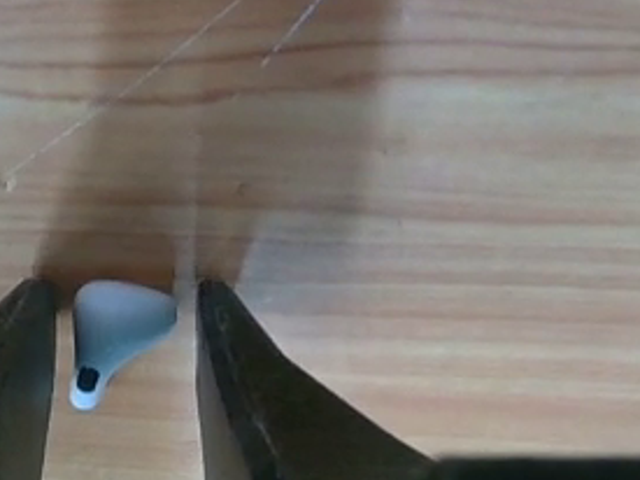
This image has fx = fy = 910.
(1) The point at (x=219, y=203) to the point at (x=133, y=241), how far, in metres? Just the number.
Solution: 0.015
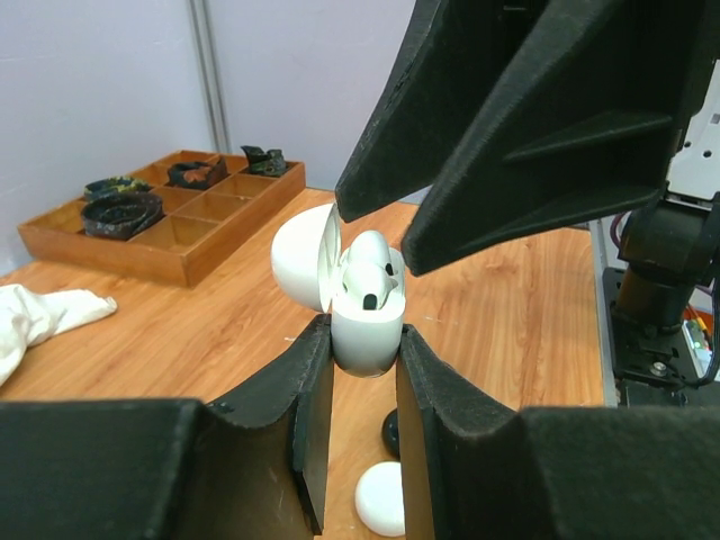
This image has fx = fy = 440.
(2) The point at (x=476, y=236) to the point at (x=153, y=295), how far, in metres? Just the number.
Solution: 0.494
